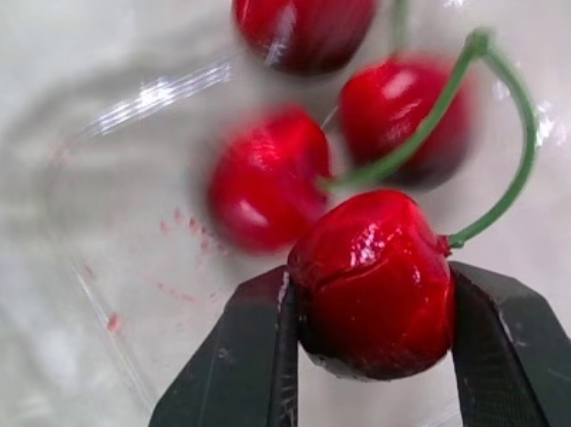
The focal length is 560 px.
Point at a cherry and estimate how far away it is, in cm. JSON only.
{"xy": [369, 271], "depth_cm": 8.5}
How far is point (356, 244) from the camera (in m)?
0.086
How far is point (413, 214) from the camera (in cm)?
9.0
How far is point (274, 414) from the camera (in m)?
0.063
